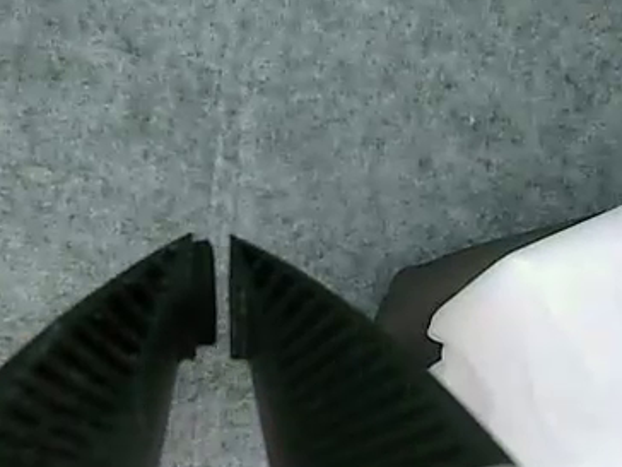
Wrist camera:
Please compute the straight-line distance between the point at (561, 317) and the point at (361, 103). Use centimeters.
9.2
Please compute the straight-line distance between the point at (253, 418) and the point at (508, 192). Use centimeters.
12.1
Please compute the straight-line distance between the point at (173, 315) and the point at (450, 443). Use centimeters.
4.7
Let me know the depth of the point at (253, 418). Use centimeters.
28.8
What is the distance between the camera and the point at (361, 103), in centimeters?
25.9
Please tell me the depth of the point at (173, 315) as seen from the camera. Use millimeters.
118
